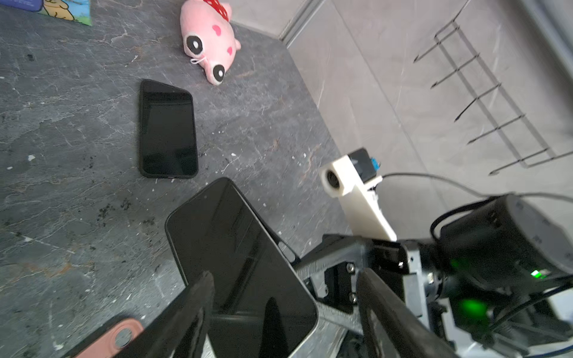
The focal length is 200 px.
(1) What is the forward (approach-axis) distance from the jaw tips to the phone at pixel 168,139? (in cm)
Solution: ~22.5 centimeters
(2) In which lateral direction, left or right, does the phone at pixel 168,139 sit relative to the gripper?
Solution: left
